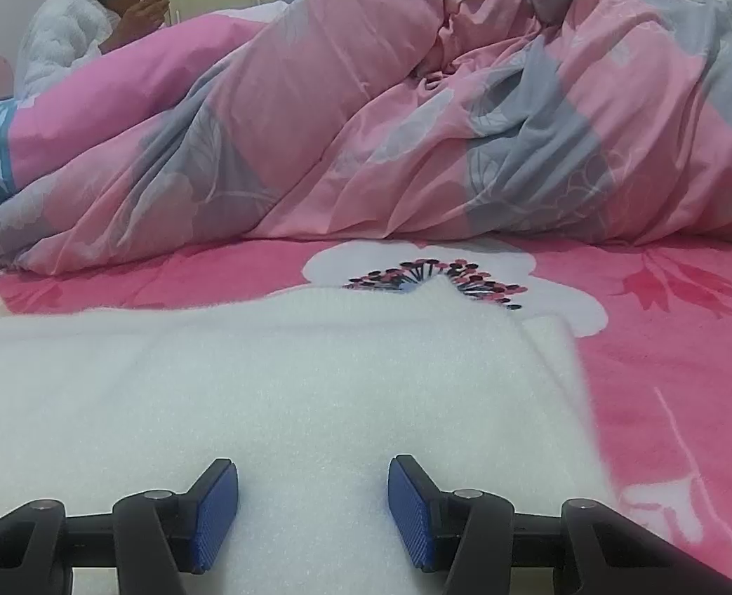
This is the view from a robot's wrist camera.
Operator: I need to know: is the person at <88, 22> nearer the camera than the point at <23, 363> is?
Robot: no
Operator: Depth estimate for the point at <122, 391>, please.
Robot: 192 millimetres
Operator: Okay, the point at <62, 535> versus the point at <1, 496>: which one's closer to the camera?
Robot: the point at <62, 535>
Operator: Check: the point at <197, 136> nearer than 1100 millimetres to camera?
Robot: yes
Operator: does the camera sit more than 300 millimetres from the point at <263, 379>
Robot: no
Operator: how far is it the point at <263, 379> to the person at <88, 22>
Robot: 1097 millimetres
